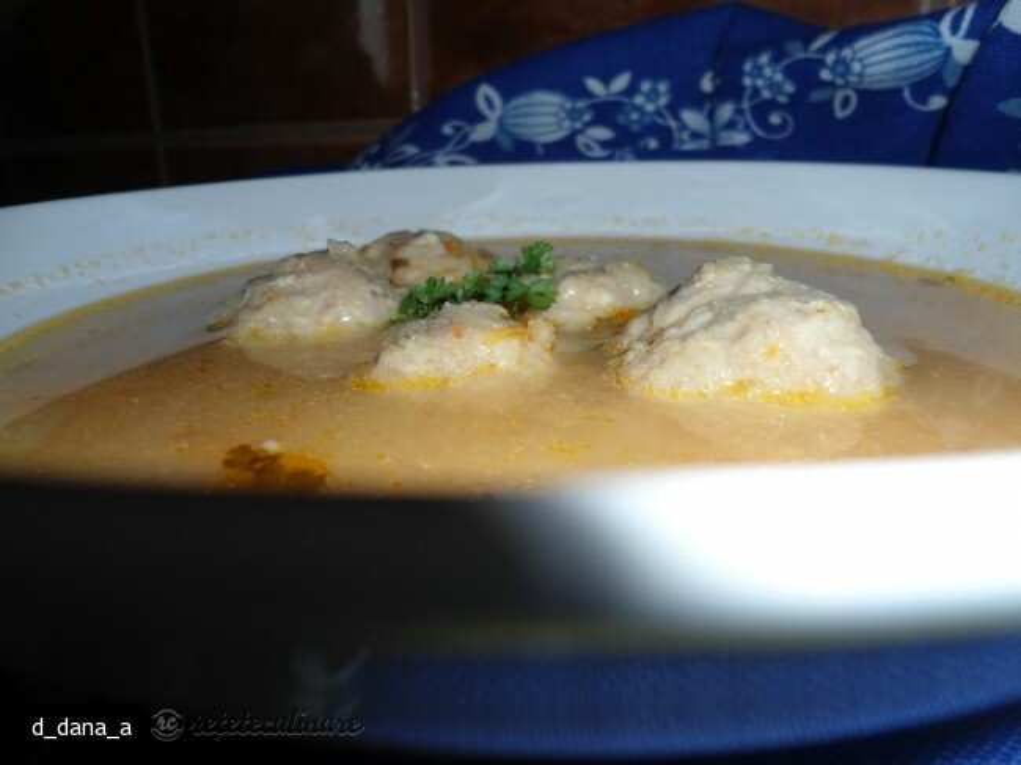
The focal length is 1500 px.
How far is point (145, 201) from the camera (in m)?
0.36
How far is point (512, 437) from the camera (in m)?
0.24
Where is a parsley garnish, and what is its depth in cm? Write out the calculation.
Position in the image: (489, 286)
Edge pixels: (390, 319), (555, 270)
Span in pixels = sqrt((555 - 390)^2 + (319 - 270)^2) = 172 px
Real span: about 3.3 cm
Depth = focal length * real span / span in pixels = 1500 * 3.3 / 172 = 28.8 cm
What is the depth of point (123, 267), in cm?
34.6
